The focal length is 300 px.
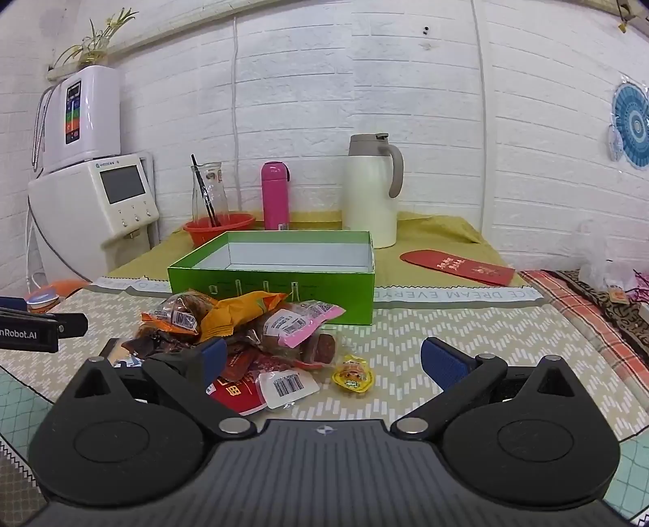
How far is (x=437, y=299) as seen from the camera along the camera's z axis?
42.3cm

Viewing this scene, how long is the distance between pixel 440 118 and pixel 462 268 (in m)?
0.409

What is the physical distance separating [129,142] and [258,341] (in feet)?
2.914

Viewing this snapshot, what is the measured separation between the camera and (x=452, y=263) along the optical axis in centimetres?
55.6

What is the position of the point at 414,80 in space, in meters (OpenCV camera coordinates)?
(0.226, -0.465, 0.648)

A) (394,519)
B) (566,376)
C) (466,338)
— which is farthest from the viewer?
(466,338)

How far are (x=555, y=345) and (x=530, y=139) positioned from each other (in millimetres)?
641

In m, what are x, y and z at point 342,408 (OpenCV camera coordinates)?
(0.014, 0.125, 0.240)

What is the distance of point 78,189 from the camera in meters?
0.584

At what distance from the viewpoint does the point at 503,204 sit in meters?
0.720

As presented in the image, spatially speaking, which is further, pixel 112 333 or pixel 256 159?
pixel 256 159

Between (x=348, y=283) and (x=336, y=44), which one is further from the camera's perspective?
(x=336, y=44)

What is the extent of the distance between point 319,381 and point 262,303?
92mm

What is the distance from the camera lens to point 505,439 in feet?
0.148

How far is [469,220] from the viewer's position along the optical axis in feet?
2.464

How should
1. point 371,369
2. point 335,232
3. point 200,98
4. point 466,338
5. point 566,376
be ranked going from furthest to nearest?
point 200,98 > point 335,232 > point 466,338 > point 371,369 > point 566,376

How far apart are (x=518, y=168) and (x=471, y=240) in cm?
25.8

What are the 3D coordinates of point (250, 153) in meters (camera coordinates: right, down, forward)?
(-0.201, -0.296, 0.759)

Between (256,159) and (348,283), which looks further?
(256,159)

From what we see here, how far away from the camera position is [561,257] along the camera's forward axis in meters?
0.738

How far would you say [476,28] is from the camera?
1.829 ft

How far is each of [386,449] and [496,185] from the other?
83.2 cm

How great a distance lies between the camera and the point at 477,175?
708 mm
